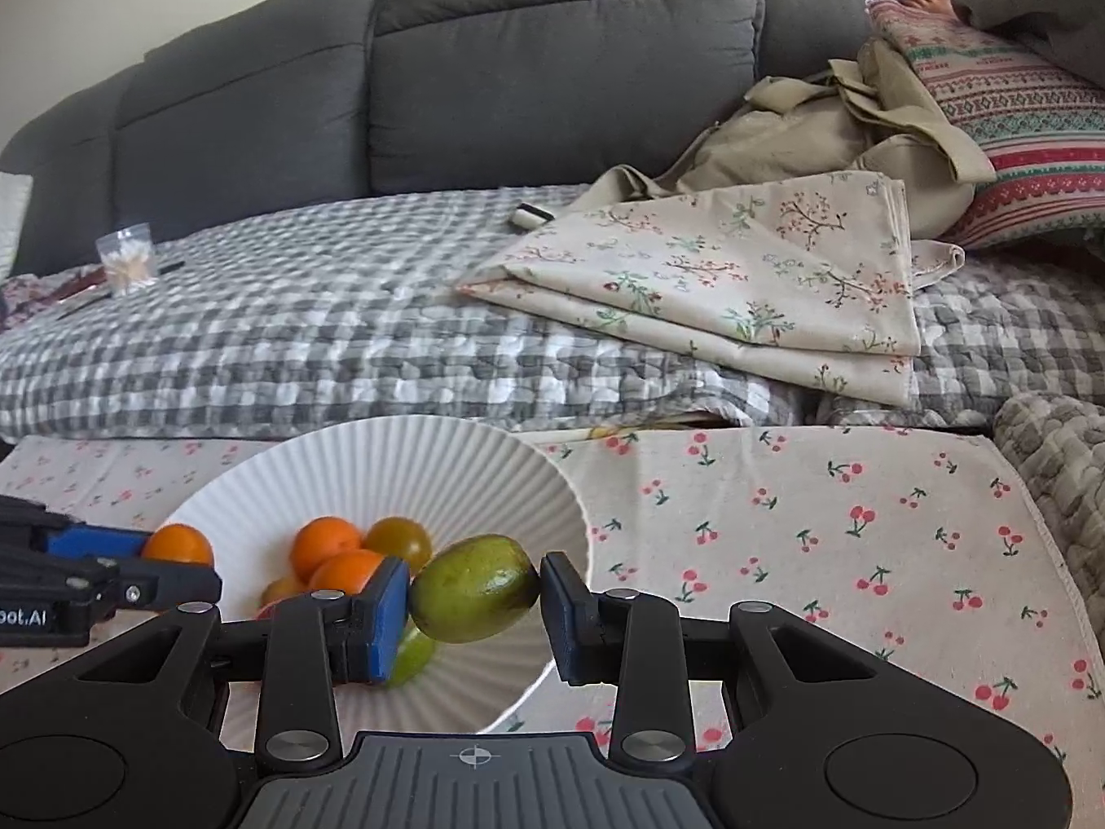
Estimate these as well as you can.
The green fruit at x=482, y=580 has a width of 0.030 metres.
